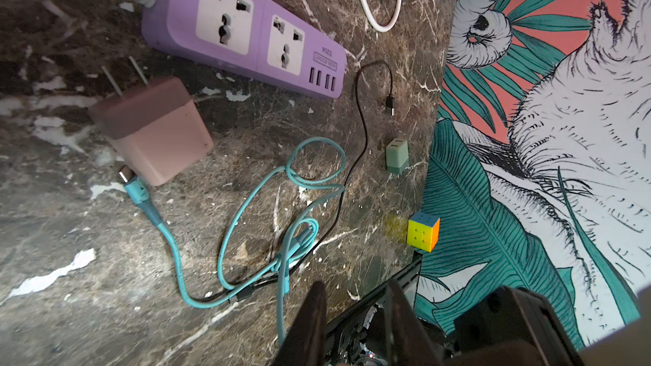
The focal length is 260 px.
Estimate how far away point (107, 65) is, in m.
0.142
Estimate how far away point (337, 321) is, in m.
0.386
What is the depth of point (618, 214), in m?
0.538
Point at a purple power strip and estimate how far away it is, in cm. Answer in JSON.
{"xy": [244, 25], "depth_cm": 17.1}
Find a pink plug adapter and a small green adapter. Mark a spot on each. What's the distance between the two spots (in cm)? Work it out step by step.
Pink plug adapter: pixel (155, 128), depth ≈ 14.1 cm
Small green adapter: pixel (396, 155), depth ≈ 43.8 cm
Offset in the image plane ≈ 17.8 cm
Depth offset = 43.8 - 14.1 = 29.7 cm
Distance = sqrt(offset in the image plane^2 + depth offset^2) = sqrt(17.8^2 + 29.7^2) = 34.6 cm
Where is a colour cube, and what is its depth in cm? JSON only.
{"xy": [422, 231], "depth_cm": 58.1}
